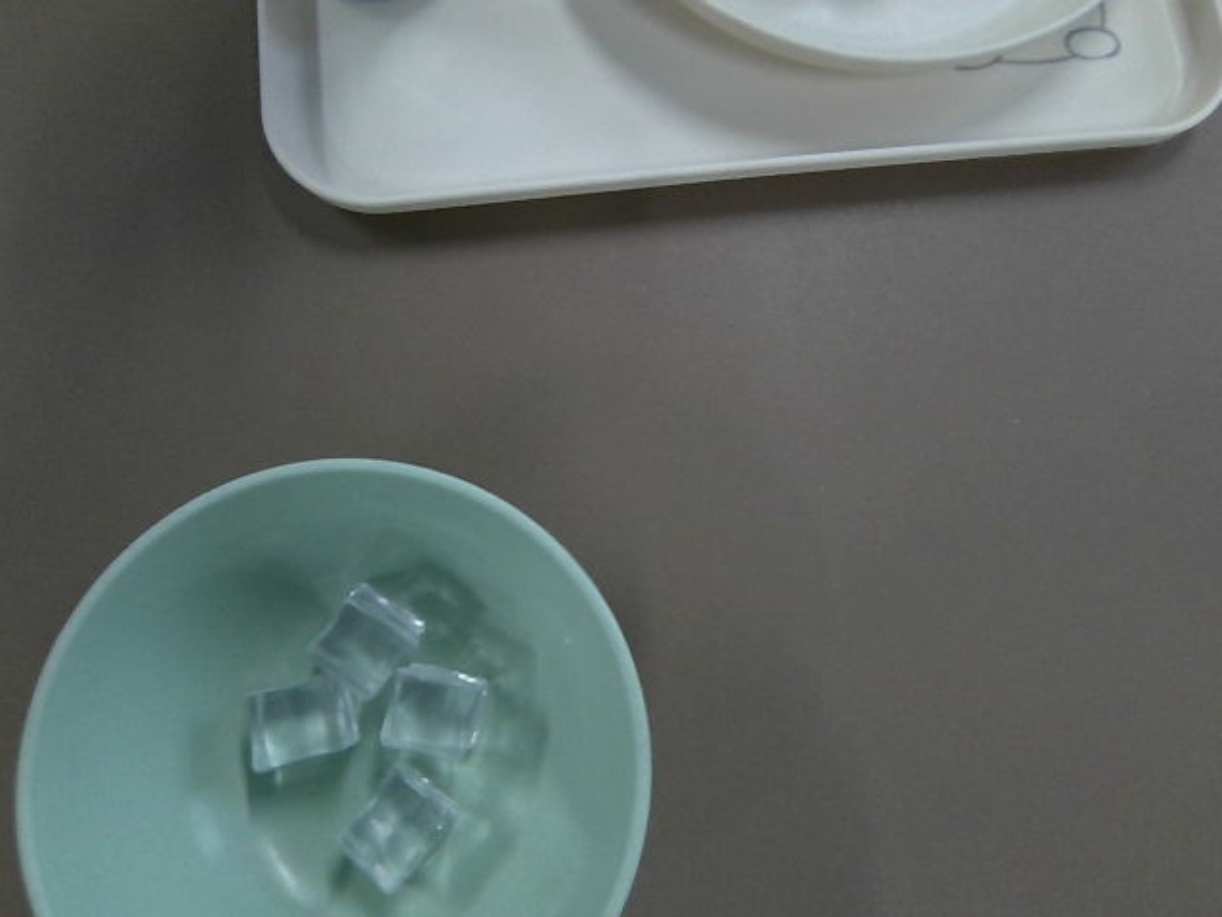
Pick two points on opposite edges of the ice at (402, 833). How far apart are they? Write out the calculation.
Real span ≈ 2.0 cm
Edges: (368, 805), (428, 855)
Span in pixels = √((428 − 368)² + (855 − 805)²) = 78 px
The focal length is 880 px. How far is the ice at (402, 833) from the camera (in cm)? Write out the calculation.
Depth = focal length × real span ÷ span in pixels = 880 × 2.0 ÷ 78 = 22.6 cm
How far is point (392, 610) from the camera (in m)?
0.241
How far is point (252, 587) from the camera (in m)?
0.230
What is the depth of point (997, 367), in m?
0.268
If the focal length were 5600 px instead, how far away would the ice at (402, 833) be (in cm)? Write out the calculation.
Depth = focal length × real span ÷ span in pixels = 5600 × 2.0 ÷ 78 = 143.6 cm
